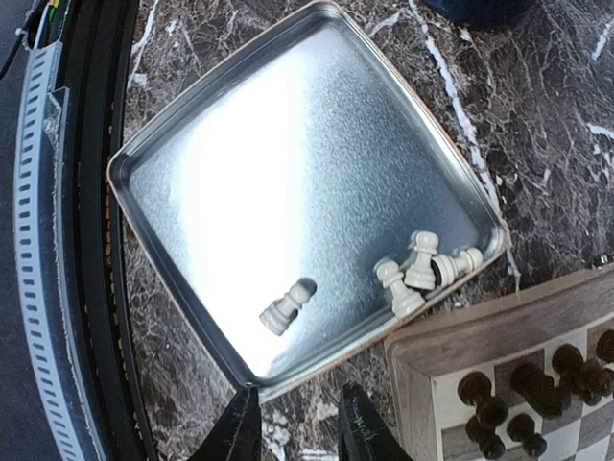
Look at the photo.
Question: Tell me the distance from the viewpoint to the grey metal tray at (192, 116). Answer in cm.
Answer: 17.9 centimeters from the camera.

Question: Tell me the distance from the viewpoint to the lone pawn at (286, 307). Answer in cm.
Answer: 16.2 centimeters from the camera.

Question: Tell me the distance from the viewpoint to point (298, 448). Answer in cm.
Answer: 17.5 centimeters from the camera.

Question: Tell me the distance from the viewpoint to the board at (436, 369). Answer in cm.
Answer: 13.8 centimeters from the camera.

